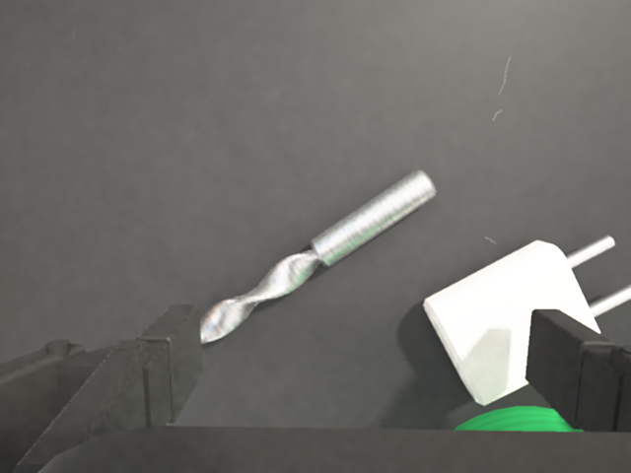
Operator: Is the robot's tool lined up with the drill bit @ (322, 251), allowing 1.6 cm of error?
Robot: no
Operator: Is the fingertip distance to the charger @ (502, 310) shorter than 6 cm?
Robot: yes
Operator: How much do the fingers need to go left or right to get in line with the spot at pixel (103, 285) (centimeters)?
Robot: 8.7 cm left
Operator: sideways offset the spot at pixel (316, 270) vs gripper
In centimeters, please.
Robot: 1.4 cm left
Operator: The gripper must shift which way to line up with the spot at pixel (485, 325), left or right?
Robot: right
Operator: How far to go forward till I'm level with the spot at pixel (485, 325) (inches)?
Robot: 0.4 in
